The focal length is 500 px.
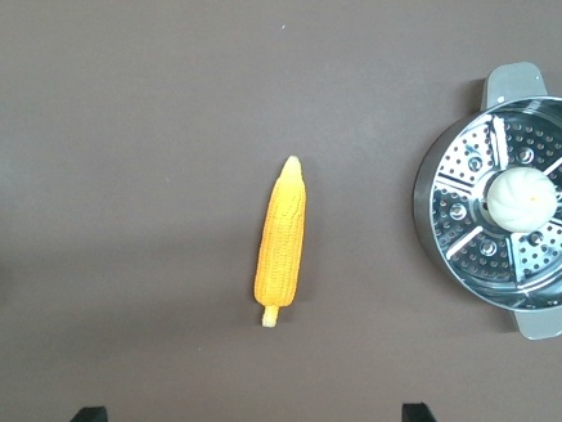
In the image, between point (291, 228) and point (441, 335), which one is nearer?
point (291, 228)

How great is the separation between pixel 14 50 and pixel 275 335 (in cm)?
47.3

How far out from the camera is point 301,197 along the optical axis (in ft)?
1.910

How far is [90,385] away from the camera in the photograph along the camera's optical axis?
2.108 feet

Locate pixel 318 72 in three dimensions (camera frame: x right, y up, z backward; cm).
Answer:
(4.5, 16.6, -60.4)

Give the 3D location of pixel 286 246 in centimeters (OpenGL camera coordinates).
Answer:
(0.6, -4.1, -57.9)

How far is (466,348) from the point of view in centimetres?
63.0

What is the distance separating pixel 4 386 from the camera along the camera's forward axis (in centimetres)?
64.4

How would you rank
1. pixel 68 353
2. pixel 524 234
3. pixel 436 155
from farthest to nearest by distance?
1. pixel 68 353
2. pixel 524 234
3. pixel 436 155

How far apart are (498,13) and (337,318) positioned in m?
0.418

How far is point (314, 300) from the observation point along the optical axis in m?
0.629

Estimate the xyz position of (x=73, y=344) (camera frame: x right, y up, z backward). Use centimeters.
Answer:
(-26.8, -17.2, -63.9)

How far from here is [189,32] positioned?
603 millimetres

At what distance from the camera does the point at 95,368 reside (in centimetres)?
64.1

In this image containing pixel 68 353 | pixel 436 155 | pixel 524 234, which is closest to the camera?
pixel 436 155

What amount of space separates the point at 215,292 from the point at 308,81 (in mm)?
285

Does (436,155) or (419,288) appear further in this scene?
(419,288)

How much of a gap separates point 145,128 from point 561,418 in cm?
65.4

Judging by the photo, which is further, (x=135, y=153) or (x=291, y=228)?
(x=135, y=153)

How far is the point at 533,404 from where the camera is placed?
2.080 feet

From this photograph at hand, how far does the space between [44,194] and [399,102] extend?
452 mm

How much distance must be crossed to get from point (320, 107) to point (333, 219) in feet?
0.451

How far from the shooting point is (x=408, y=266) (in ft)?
2.046
